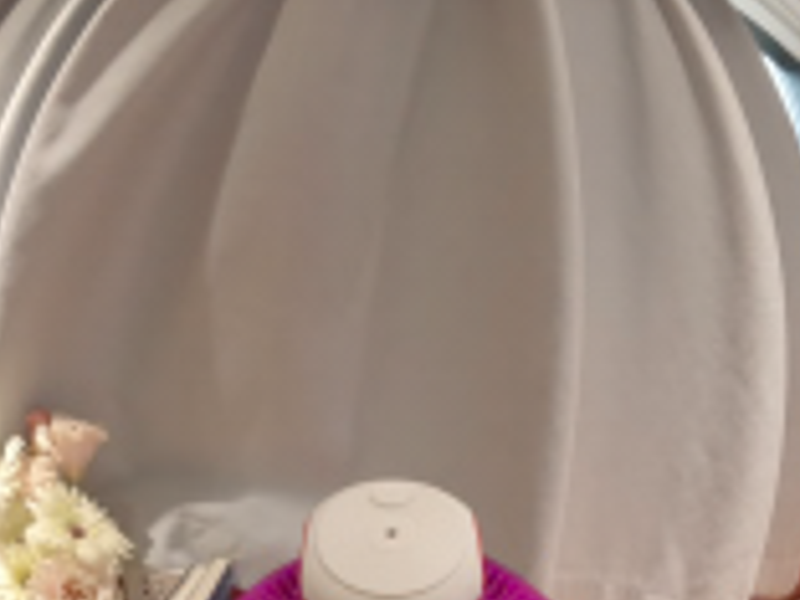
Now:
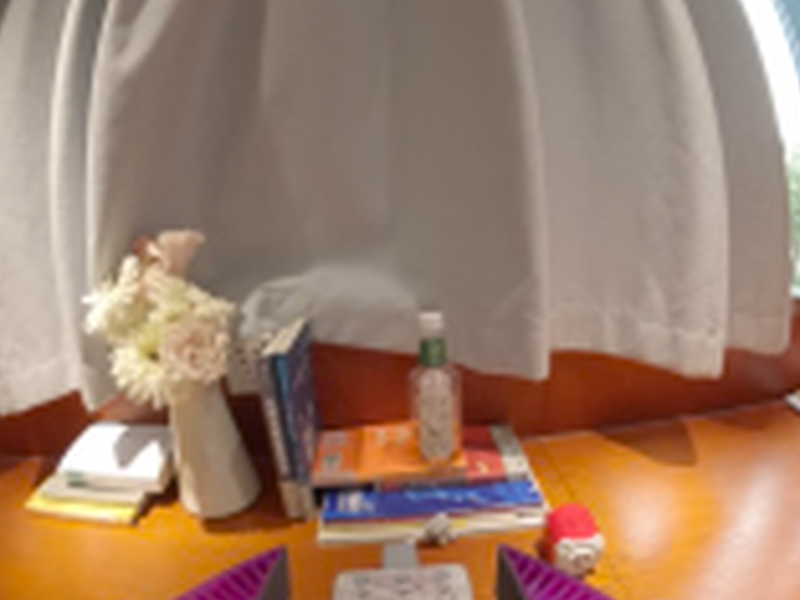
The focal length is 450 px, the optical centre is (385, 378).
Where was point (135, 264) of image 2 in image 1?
[21, 450]
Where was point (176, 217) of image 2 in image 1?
[82, 392]
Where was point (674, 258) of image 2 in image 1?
[706, 525]
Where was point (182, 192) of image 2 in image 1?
[96, 357]
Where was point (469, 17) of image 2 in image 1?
[505, 178]
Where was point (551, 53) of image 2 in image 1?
[594, 239]
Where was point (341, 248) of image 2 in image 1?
[284, 476]
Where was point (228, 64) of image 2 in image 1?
[180, 191]
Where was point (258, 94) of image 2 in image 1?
[208, 245]
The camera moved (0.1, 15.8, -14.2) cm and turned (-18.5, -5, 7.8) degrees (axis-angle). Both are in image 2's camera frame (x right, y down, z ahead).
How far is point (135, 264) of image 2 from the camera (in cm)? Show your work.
Match in image 1: (21, 450)
Lens distortion: too large to triangulate
Depth ≈ 50.3 cm
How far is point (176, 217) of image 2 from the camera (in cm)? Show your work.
Match in image 1: (82, 392)
Lens distortion: too large to triangulate
Depth ≈ 59.8 cm
